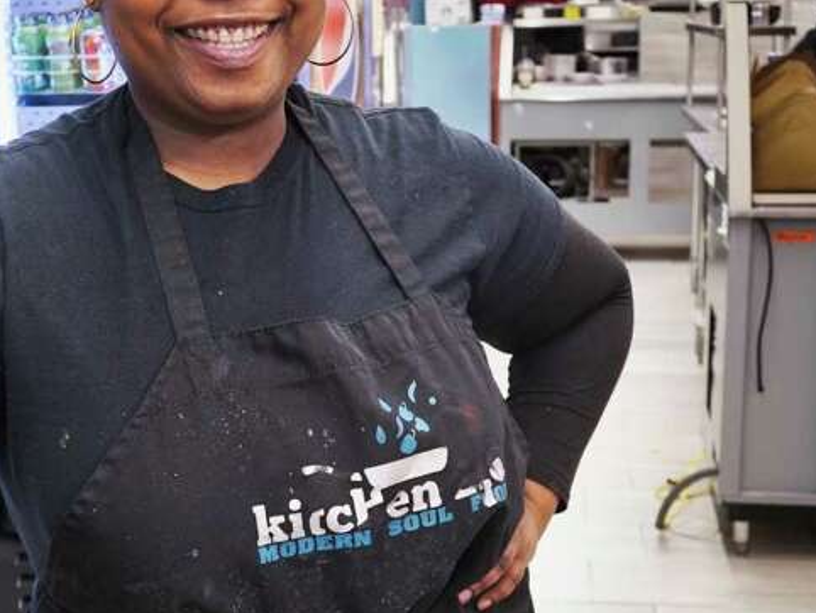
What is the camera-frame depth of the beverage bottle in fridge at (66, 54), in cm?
376.6
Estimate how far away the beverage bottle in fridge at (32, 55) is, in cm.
379.9
